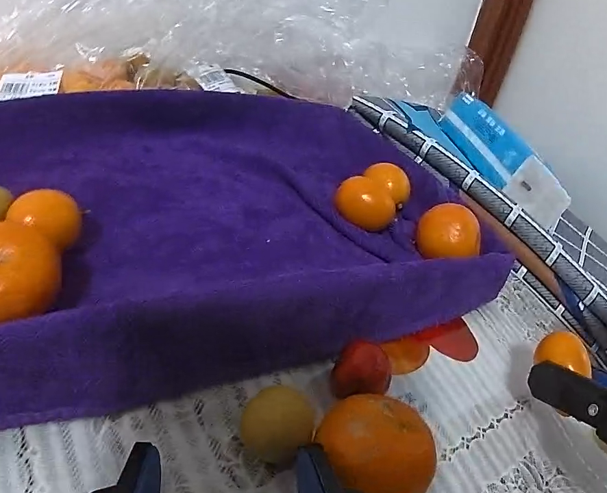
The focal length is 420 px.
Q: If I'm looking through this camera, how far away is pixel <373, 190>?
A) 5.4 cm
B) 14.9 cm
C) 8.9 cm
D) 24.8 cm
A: D
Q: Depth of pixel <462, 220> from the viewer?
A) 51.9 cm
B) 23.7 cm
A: B
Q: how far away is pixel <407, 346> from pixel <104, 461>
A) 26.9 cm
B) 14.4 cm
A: B
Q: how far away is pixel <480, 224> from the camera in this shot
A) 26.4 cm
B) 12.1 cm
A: A
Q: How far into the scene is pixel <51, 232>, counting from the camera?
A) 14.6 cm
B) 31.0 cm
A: A
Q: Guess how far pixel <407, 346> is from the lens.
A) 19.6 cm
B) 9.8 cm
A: A
